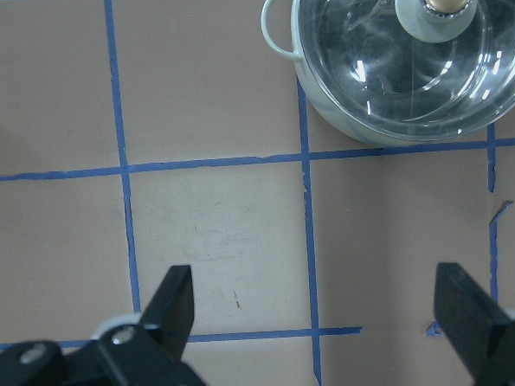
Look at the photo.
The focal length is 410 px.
the pot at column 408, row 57 lateral side vs the fingertips	Right
the pot distance from lens	45.0 centimeters
wrist frame vert delta from the tool axis to the pot	Up 10.8 centimeters
